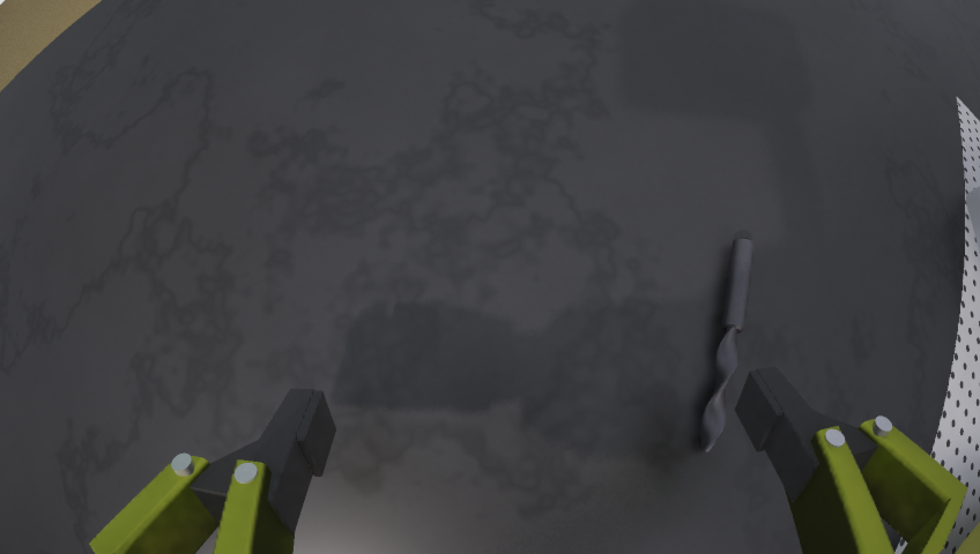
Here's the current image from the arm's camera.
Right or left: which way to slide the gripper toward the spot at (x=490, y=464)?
left
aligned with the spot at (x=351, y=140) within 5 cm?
no
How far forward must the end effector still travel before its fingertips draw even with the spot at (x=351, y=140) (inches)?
3.3
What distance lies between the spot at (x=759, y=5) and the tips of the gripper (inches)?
9.0
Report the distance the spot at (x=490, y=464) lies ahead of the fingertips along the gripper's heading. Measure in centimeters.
1.0
